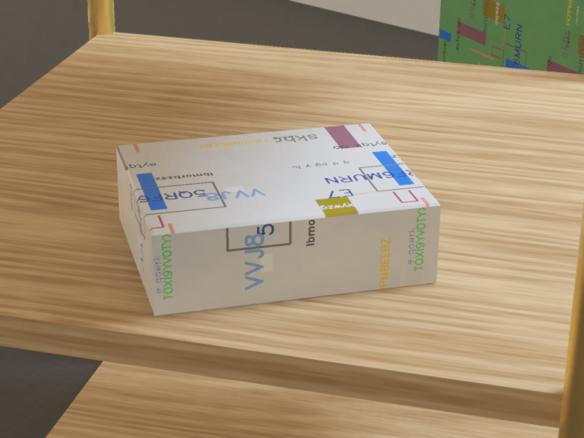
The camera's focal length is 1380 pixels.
Prompt: Camera-to-box at (274, 217) range (inches)? A rough figure will do. Just the number.
Response: 17

Prompt: Does the point at (27, 352) appear closer to the camera than the point at (382, 141) in this picture? Answer yes or no.
Response: no

Prompt: camera to the point at (455, 207) distance pls
Answer in inches. A rough figure will do. Just the number.
Response: 20

Prompt: Say how far the box at (274, 217) is from the point at (27, 352). Answer in inches. A rough figure will do. Just the number.
Response: 16

Prompt: Work out which of the point at (25, 77) and the point at (322, 247) is closer to the camera.
Response: point at (322, 247)

Prompt: Judging by depth only, is the point at (97, 150) nearer to the viewer than the point at (263, 74)? Answer yes or no.
Response: yes

Prompt: Judging from the image, how far is the point at (97, 150) from the point at (25, 77) (inches)? A rough figure will do. Just the number.
Response: 132

